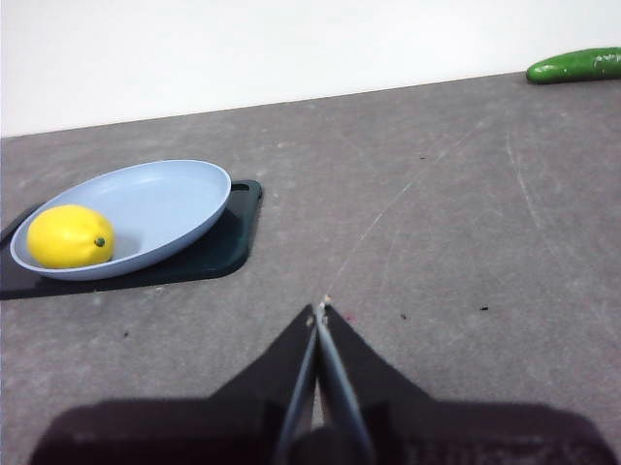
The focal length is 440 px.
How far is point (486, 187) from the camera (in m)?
0.423
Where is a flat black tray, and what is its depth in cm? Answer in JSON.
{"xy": [233, 246], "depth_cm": 38.7}
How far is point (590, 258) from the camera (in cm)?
32.0
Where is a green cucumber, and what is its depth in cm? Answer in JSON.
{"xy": [574, 65], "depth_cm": 61.1}
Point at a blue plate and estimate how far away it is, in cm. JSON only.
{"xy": [171, 199], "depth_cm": 46.2}
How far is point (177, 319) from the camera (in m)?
0.326
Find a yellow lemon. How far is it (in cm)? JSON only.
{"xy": [69, 236], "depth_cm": 34.2}
